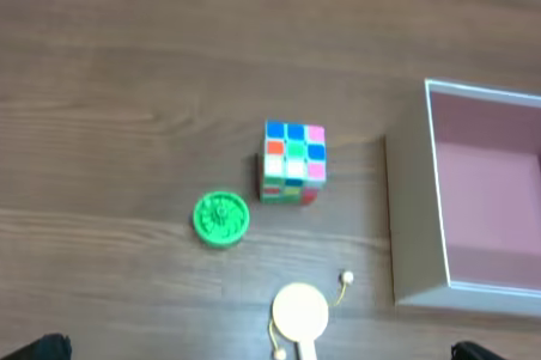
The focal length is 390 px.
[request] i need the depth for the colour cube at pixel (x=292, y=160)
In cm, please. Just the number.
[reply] 34.8
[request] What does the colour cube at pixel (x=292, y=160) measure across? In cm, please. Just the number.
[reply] 5.7
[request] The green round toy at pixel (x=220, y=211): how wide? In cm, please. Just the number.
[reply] 5.1
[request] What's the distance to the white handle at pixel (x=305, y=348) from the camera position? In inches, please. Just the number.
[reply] 13.1
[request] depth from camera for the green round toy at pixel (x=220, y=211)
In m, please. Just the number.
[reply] 0.356
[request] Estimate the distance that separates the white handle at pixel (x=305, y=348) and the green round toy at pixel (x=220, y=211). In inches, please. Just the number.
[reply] 5.6
